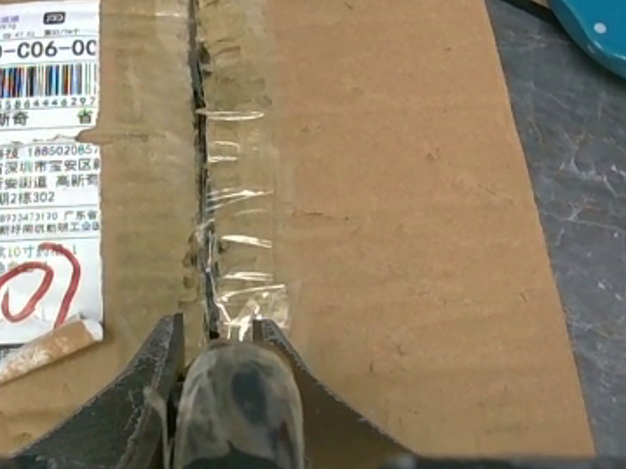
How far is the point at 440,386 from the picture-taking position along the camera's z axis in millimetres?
177

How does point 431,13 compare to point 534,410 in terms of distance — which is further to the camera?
point 431,13

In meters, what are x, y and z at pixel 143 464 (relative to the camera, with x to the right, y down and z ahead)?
(-0.019, 0.026, 0.074)

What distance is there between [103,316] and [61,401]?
24mm

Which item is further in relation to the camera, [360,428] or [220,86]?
[220,86]

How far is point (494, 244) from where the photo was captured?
0.19 m

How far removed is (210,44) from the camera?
20.7 centimetres

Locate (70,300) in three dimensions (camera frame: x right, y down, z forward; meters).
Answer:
(-0.065, 0.018, 0.176)

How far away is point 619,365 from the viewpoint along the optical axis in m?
0.38

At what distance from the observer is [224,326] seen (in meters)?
0.17

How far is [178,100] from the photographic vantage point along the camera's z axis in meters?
0.20

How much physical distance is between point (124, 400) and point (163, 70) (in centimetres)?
13.1

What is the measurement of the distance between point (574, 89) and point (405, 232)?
0.30 metres

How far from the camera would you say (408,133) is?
20.3 centimetres

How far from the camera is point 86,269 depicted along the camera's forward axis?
7.07 inches

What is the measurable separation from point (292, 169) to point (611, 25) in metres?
0.32

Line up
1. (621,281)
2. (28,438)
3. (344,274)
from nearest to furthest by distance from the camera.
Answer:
1. (28,438)
2. (344,274)
3. (621,281)

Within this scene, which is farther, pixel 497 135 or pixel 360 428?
pixel 497 135

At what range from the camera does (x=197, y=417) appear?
82 mm

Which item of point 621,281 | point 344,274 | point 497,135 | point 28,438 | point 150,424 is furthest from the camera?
point 621,281

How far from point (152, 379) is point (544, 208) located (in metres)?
0.35

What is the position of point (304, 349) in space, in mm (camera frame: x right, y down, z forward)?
(-3, 29, 176)
